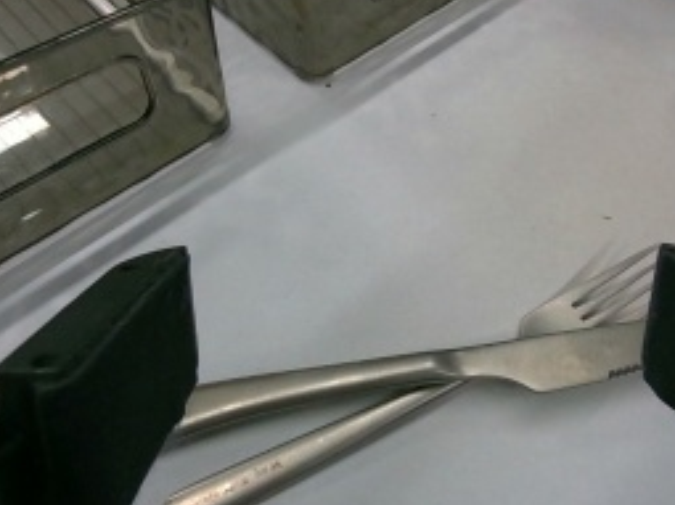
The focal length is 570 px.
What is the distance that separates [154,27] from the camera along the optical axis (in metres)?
0.190

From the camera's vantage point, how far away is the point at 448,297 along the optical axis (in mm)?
216

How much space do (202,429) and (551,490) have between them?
0.373ft

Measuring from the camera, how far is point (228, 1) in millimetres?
279

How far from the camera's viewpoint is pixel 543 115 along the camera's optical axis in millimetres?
264

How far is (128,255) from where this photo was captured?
0.731 feet

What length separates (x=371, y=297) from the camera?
0.215 metres

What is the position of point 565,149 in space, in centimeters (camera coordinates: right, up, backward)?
(10.4, 4.7, -25.3)

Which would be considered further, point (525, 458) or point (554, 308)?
point (554, 308)

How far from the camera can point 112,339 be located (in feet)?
0.238

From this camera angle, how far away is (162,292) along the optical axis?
0.086 metres

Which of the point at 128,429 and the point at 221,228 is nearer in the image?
the point at 128,429

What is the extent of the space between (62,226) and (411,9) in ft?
0.617

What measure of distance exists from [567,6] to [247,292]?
0.238 m

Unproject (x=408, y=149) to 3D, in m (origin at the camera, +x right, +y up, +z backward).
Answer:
(0.032, 0.046, -0.252)

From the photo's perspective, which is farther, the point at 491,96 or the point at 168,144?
the point at 491,96

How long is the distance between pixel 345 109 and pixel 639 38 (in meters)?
0.168

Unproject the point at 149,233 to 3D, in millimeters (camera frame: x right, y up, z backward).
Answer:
(-73, 7, -228)

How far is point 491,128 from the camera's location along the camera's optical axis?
25.8 cm

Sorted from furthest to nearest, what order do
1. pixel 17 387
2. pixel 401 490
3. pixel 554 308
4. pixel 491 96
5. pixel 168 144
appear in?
1. pixel 491 96
2. pixel 168 144
3. pixel 554 308
4. pixel 401 490
5. pixel 17 387

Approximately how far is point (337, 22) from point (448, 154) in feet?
0.250

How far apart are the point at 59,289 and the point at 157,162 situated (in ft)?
0.201

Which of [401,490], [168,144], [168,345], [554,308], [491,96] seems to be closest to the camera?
[168,345]
